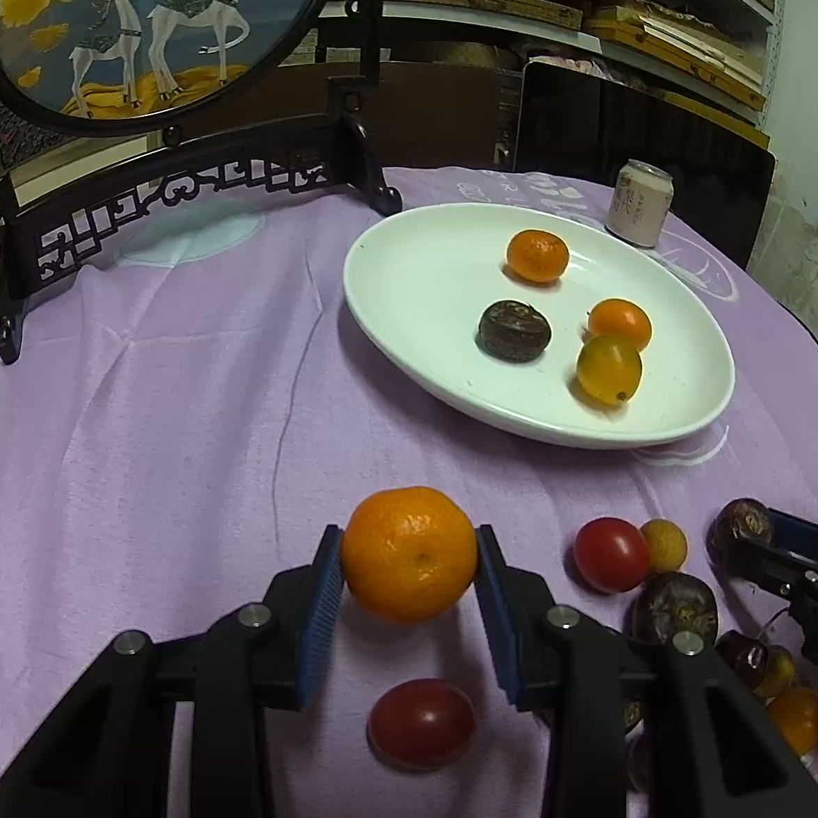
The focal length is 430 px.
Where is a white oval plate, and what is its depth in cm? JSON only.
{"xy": [406, 283], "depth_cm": 27.0}
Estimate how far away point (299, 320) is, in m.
0.25
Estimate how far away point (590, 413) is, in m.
0.21
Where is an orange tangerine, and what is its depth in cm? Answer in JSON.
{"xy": [408, 554], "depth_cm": 10.1}
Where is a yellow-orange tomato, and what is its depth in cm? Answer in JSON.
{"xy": [609, 368], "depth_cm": 19.4}
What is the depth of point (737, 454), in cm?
20.5
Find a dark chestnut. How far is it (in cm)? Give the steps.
Location: (513, 329)
Endpoints: (479, 320), (547, 344)
Size in the image = sqrt((547 - 479)^2 + (344 - 320)^2) = 72 px
True size: about 4.0 cm
Depth = focal length * true size / size in the image = 430 * 4.0 / 72 = 23.9 cm
